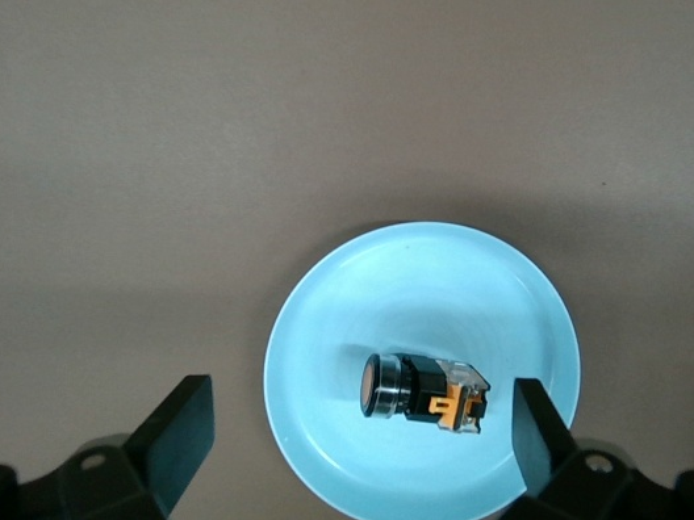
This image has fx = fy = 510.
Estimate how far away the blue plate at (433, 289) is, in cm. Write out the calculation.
Real span ≈ 18.6 cm
Edges: (264, 372), (578, 372)
Span in pixels = 578 - 264 = 314 px
Depth = focal length · real span / span in pixels = 510 · 18.6 / 314 = 30.2 cm
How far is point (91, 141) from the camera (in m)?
0.293
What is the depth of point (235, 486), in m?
0.312
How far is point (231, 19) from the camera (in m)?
0.294
